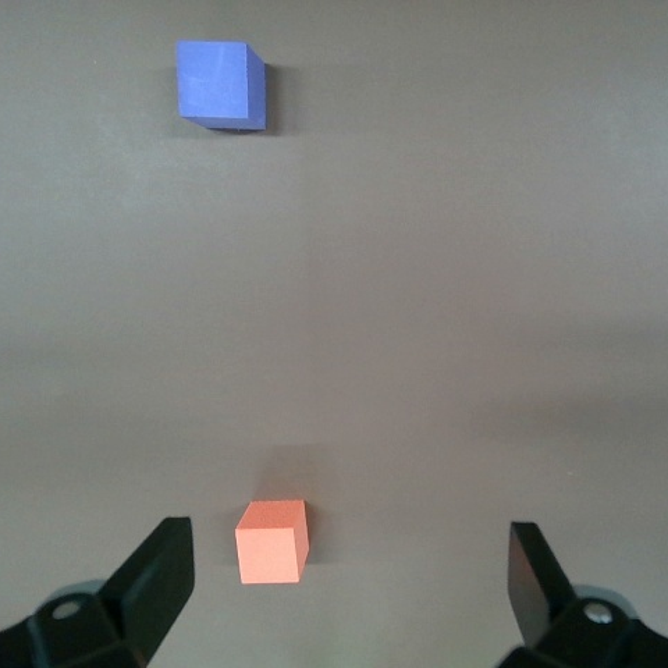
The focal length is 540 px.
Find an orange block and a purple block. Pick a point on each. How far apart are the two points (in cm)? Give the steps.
Orange block: at (273, 540), depth ≈ 54.5 cm
Purple block: at (219, 82), depth ≈ 45.2 cm
Gap across the image ≈ 42.3 cm
Depth gap = 54.5 − 45.2 = 9.3 cm
Distance = √(gap across the image² + depth gap²) = √(42.3² + 9.3²) = 43.3 cm
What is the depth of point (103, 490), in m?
0.60
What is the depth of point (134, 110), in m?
0.51
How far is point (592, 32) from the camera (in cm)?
49.5
